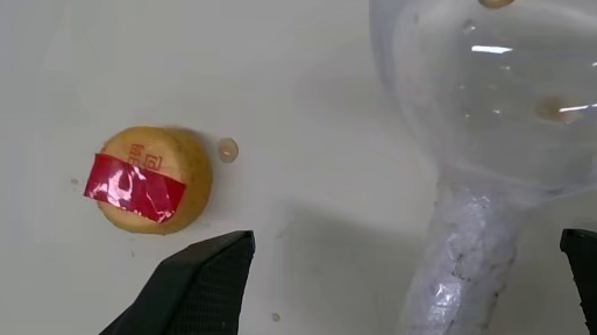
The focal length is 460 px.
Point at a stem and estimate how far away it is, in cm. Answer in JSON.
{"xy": [457, 285], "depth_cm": 10.1}
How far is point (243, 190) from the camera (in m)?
0.14
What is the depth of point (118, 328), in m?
0.06
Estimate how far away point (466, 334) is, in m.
0.10
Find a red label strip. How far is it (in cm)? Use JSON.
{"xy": [132, 189], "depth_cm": 13.1}
